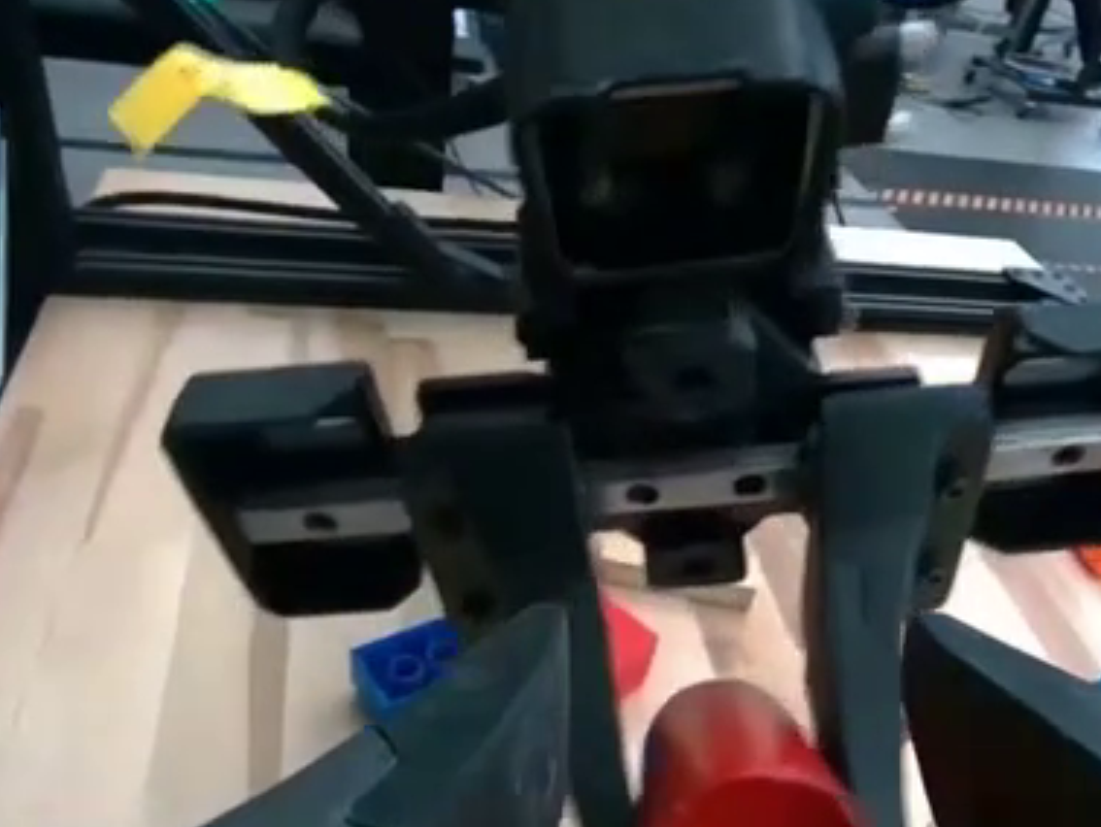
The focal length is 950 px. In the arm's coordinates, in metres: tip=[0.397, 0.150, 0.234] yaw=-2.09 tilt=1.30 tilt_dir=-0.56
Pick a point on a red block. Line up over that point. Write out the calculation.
Red block: at (752, 810)
Spot straight below the gripper: (729, 732)
Error right in the image ≈ 0.002 m
Error up in the image ≈ -0.012 m
Image right, in the arm's axes = (cos(yaw), sin(yaw)) = (cos(-2.09), sin(-2.09)) = (-0.496, -0.868)
Image up, in the arm's axes = (-sin(yaw), cos(yaw)) = (0.868, -0.496)
Move = error right · image right + error up · image up = 0.002 · (-0.496, -0.868) + (-0.012) · (0.868, -0.496) = (-0.011, 0.004) m
Target = tip + move = (0.397, 0.150) + (-0.011, 0.004) = (0.386, 0.154) m
Distance to move = √((-0.011)² + 0.004²) = 0.012 m
Lined up before the move (within 0.02 m)? 0.012 < 0.02, so yes
